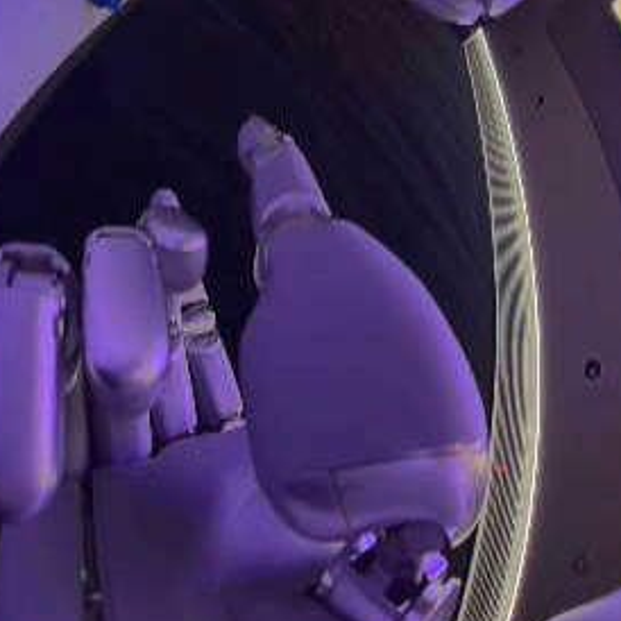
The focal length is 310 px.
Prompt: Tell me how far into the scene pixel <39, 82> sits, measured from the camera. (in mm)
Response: 126 millimetres

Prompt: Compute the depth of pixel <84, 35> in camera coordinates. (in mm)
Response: 148 millimetres

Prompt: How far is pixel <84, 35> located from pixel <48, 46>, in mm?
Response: 47 millimetres

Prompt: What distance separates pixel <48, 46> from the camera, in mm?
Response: 115 millimetres

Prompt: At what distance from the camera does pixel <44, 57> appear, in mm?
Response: 117 millimetres

